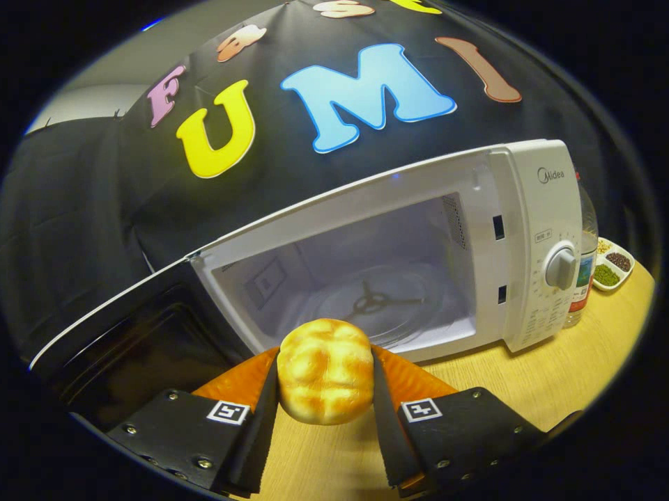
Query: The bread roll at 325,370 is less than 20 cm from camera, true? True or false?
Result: true
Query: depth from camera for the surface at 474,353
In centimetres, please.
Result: 20.5 cm
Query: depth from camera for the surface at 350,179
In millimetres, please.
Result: 488 mm
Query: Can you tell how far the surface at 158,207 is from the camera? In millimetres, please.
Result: 633 mm
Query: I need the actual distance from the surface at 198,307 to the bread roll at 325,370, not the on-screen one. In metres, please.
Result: 0.175 m
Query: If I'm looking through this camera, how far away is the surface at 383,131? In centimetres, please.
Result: 42.2 cm
